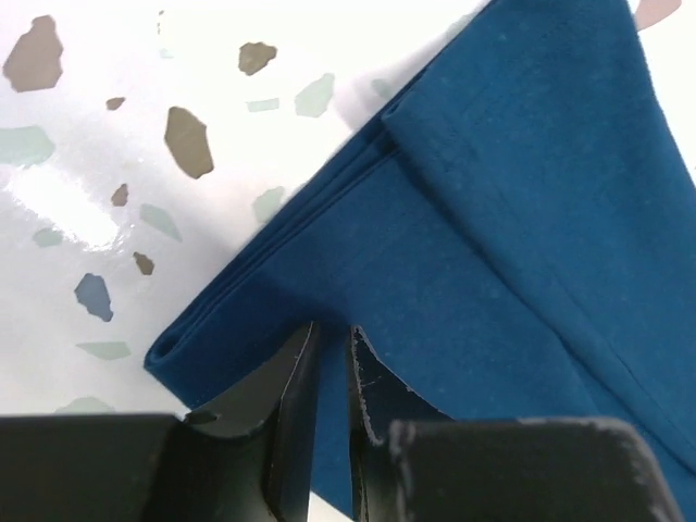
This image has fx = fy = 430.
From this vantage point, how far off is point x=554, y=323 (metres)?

Roughly 0.187 metres

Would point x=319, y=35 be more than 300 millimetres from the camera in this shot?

No

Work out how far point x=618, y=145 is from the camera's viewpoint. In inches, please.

Roughly 6.8 inches

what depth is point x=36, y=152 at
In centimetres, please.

Roughly 11.7 centimetres

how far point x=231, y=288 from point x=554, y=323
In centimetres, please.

Roughly 13.9 centimetres

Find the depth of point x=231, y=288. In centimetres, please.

Roughly 13.9 centimetres

